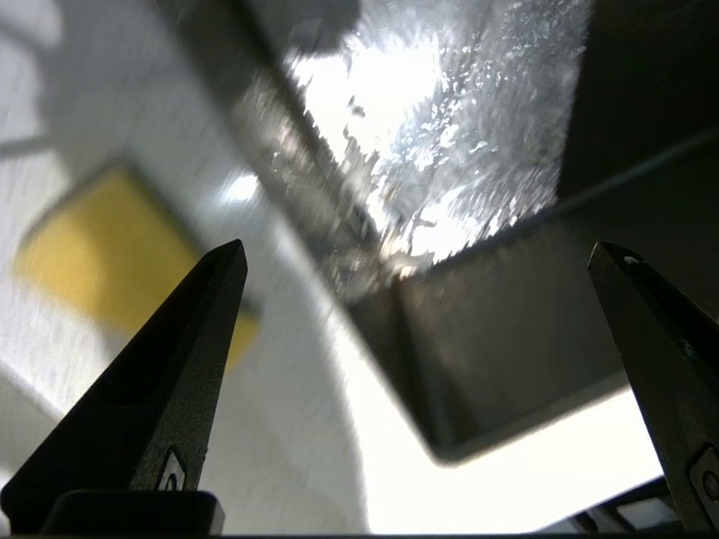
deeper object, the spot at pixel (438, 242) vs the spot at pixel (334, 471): The spot at pixel (438, 242).
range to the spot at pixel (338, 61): 39.5 centimetres.
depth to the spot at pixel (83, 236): 23.9 centimetres.
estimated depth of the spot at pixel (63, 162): 22.2 centimetres.
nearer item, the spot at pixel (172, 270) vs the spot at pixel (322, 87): The spot at pixel (172, 270).
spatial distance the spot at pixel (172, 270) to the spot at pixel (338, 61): 23.7 centimetres.
